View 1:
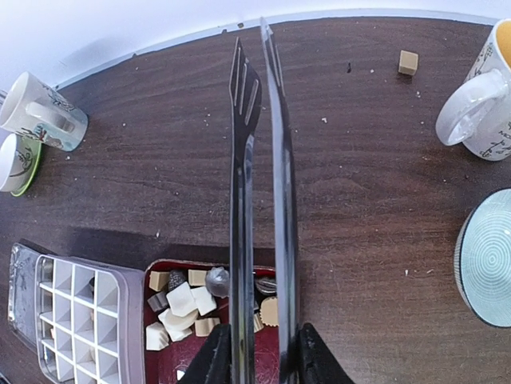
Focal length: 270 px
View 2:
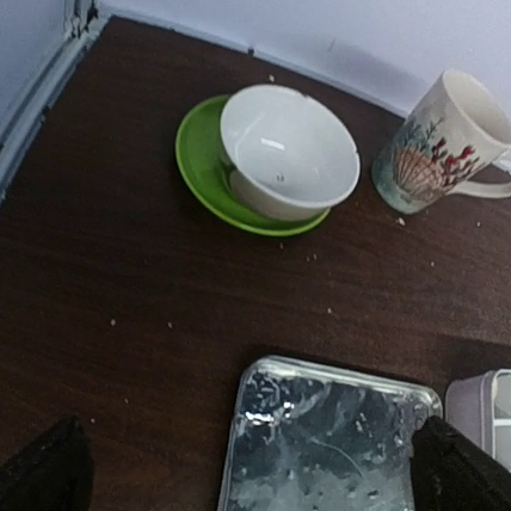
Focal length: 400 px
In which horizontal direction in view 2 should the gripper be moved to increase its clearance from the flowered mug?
left
